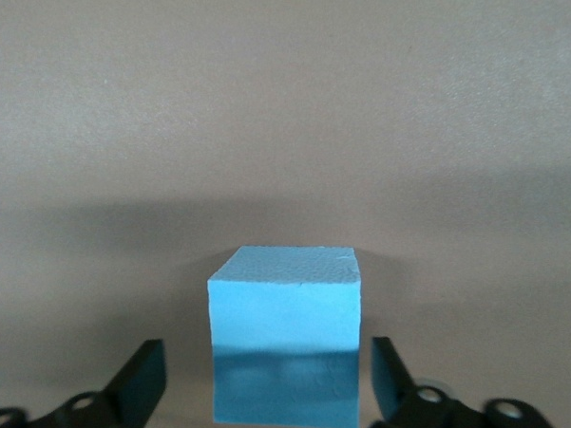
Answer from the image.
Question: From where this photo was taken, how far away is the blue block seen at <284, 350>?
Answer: 13.1 centimeters

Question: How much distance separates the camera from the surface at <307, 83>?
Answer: 17.6 centimeters

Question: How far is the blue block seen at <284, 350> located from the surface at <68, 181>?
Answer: 14.8 centimeters

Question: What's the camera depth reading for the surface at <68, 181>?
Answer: 19.7 centimeters

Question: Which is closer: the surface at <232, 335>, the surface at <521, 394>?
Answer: the surface at <232, 335>

